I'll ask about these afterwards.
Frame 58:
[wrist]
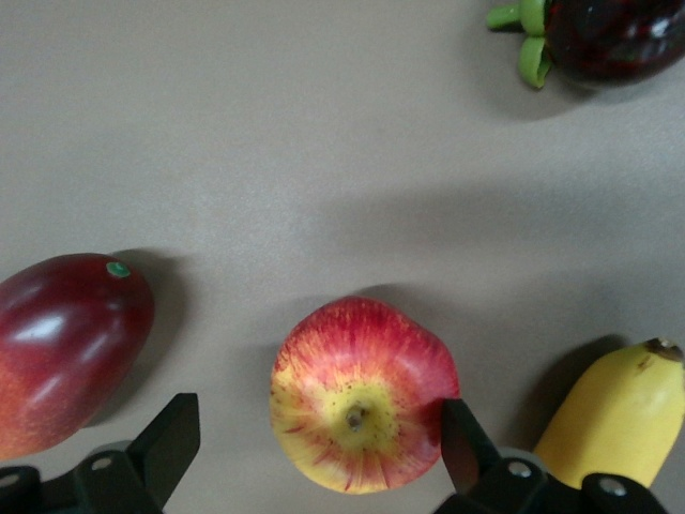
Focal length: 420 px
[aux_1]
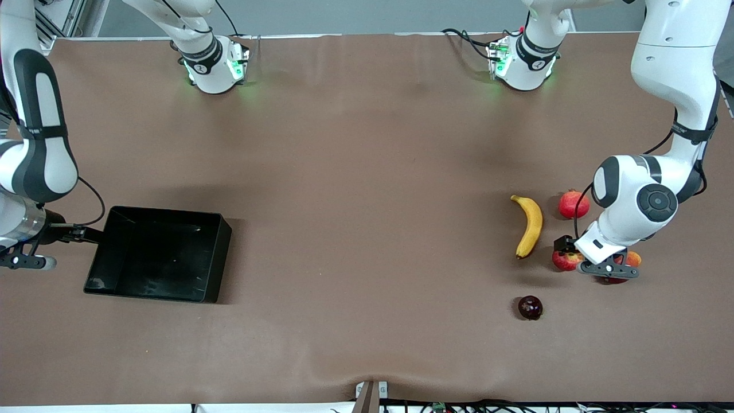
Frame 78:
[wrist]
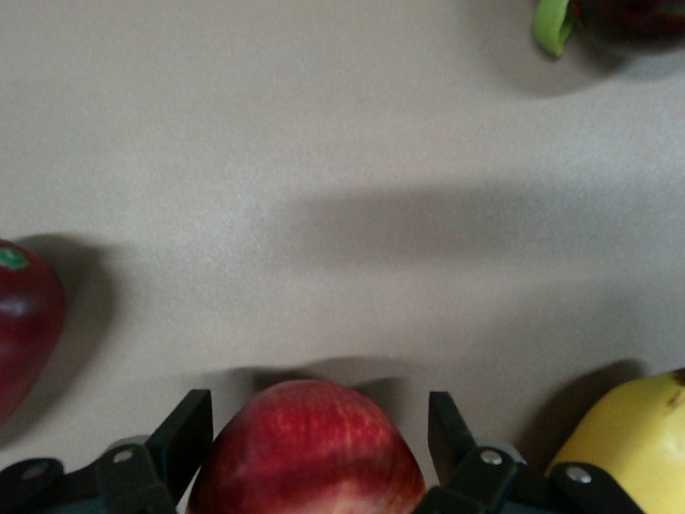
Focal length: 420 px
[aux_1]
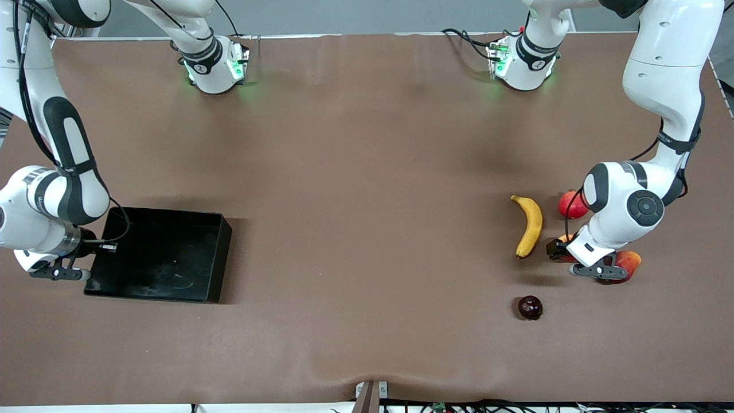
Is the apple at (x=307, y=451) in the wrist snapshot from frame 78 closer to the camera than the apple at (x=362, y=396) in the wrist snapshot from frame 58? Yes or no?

yes

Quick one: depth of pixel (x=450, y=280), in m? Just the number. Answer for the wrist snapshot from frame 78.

0.164

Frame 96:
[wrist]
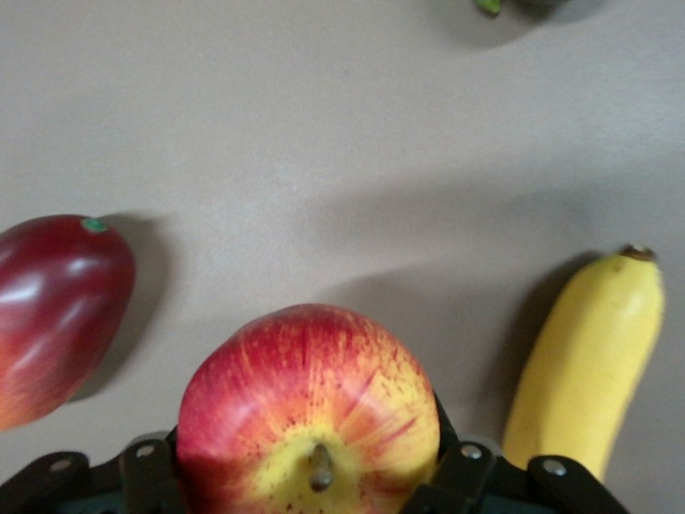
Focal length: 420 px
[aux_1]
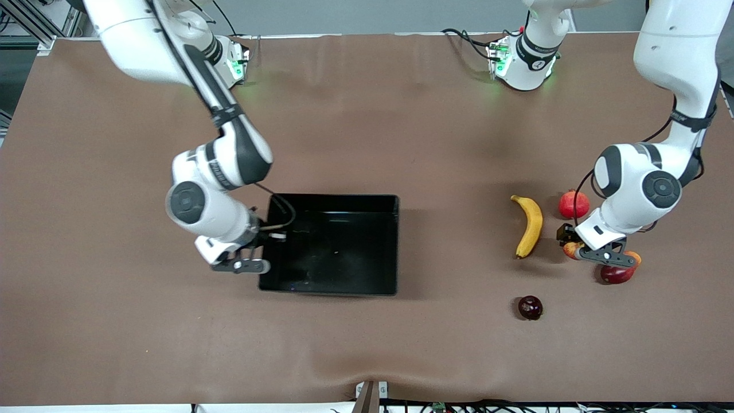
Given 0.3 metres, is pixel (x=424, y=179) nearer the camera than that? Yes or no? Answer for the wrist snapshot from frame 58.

yes

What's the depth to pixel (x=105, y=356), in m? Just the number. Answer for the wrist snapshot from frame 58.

0.175

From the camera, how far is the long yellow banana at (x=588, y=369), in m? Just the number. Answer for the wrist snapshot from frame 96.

0.170

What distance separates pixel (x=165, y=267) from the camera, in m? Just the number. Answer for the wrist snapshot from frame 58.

0.213

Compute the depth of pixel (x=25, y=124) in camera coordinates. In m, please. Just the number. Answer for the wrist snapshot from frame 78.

0.166

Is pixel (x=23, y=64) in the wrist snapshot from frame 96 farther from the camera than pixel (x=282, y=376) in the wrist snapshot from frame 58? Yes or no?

yes

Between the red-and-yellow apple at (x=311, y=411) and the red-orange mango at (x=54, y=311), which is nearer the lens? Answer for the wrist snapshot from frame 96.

red-and-yellow apple

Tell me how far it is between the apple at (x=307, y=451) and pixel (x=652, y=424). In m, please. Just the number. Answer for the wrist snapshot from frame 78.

0.114

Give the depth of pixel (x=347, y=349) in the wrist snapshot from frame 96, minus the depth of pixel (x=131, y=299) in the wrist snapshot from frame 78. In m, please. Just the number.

-0.065

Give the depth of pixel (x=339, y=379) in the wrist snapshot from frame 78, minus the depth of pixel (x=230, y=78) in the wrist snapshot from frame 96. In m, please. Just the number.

-0.032

